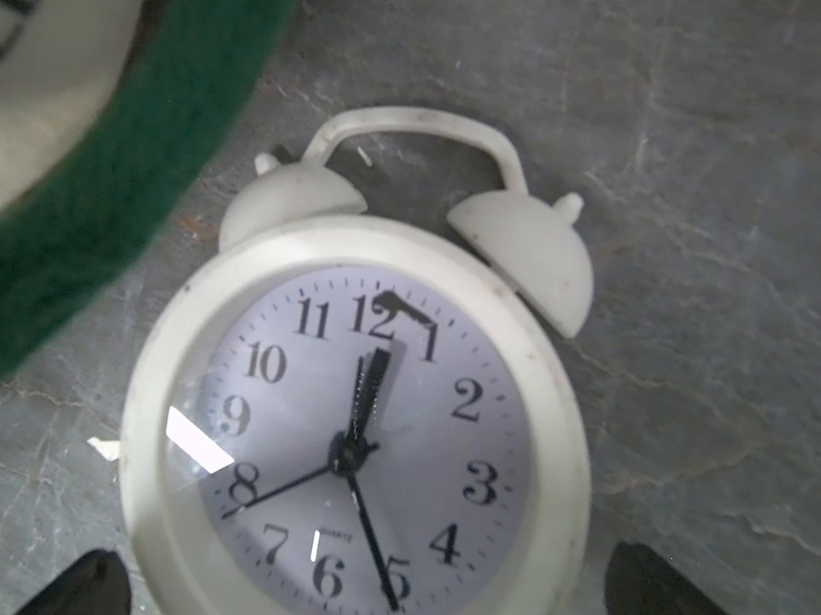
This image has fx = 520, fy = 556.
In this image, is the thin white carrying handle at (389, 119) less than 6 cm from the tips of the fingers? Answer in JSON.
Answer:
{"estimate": false}
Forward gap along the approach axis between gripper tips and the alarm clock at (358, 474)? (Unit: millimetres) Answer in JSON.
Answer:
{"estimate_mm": 10}
